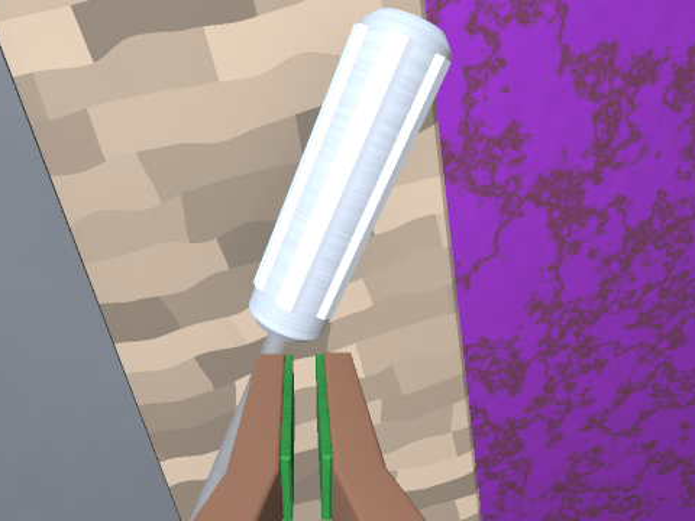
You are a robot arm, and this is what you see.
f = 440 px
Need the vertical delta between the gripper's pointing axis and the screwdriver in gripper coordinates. 32 millimetres up.
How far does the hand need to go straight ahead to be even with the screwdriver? ~26 millimetres.
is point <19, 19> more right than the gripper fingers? No.
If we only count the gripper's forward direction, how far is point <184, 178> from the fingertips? ~45 millimetres.
